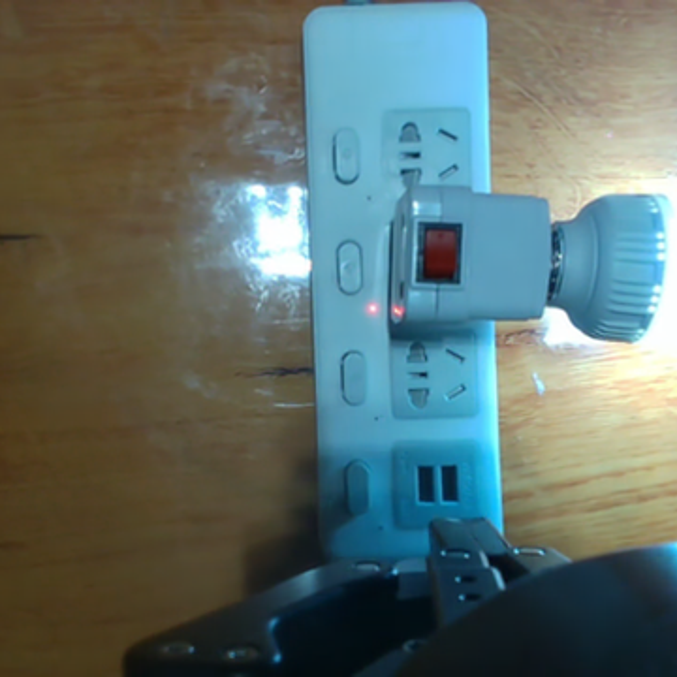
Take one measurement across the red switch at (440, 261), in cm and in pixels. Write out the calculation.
True size: about 1.6 cm
Edges: (440, 228), (440, 281)
Size in pixels = 281 - 228 = 53 px
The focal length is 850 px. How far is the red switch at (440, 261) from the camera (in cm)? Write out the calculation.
Depth = focal length * true size / size in pixels = 850 * 1.6 / 53 = 25.7 cm
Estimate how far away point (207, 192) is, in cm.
35.5
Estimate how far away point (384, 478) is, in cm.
32.5
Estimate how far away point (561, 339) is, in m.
0.36
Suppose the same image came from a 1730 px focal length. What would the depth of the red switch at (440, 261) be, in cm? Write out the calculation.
Depth = focal length * true size / size in pixels = 1730 * 1.6 / 53 = 52.2 cm
